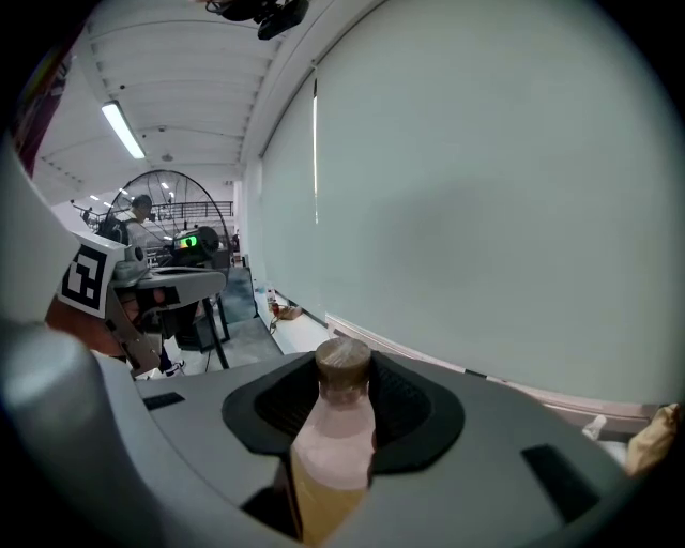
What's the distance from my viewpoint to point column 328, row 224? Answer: 86.2 centimetres
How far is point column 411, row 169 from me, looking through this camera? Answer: 45.7 centimetres
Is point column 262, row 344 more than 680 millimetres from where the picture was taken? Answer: yes
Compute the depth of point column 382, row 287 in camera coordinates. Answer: 62.0 centimetres
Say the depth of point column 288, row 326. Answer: 123.6 centimetres
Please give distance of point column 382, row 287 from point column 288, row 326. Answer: 95.0 centimetres
